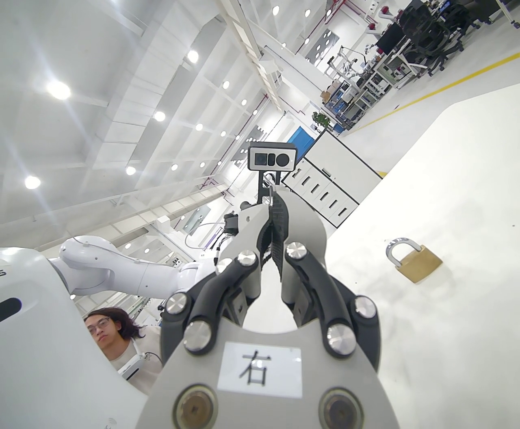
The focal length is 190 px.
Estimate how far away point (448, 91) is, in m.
2.18
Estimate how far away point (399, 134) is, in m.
2.71
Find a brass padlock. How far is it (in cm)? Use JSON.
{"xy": [421, 263], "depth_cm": 23.3}
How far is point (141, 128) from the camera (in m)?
3.53
